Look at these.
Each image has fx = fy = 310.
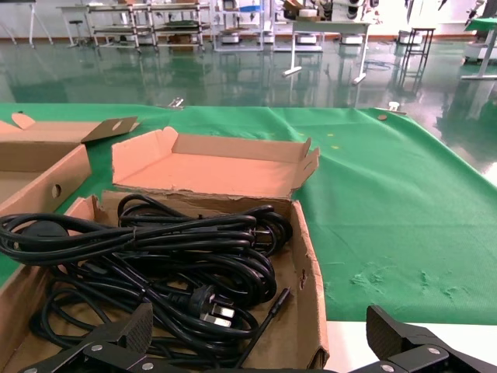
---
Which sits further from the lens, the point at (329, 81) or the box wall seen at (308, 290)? point at (329, 81)
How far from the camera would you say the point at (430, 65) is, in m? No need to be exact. 3.8
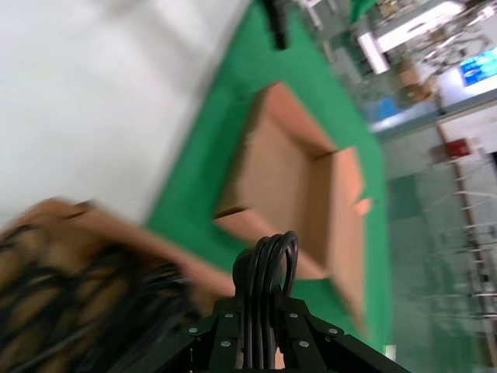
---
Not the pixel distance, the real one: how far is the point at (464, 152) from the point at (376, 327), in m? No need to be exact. 5.2
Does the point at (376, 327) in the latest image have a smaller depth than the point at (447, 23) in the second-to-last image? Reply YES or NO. YES
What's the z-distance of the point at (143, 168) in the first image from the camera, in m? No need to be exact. 0.5
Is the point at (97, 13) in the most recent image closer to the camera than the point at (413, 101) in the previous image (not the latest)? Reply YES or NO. YES
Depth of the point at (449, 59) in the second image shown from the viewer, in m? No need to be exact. 4.2
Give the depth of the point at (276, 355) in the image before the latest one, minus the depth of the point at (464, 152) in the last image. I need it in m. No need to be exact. -4.5
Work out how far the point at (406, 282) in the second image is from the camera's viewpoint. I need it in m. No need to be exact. 2.7
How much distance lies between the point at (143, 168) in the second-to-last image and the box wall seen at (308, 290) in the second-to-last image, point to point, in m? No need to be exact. 0.3
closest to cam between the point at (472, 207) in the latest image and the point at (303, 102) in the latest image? point at (303, 102) in the latest image
